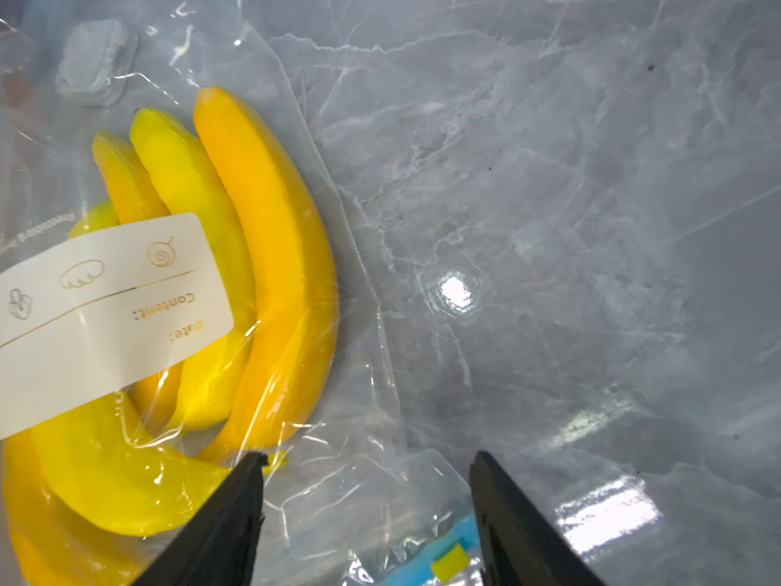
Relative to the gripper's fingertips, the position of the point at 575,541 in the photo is lower.
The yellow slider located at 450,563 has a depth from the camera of 133 mm.
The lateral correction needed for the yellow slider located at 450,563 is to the right.
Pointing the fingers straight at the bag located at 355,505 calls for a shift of 6 mm left and 66 mm down.
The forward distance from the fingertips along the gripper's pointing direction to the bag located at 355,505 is 31 mm.
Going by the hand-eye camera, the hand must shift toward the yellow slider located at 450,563 down.
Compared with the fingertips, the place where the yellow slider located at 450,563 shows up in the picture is lower.
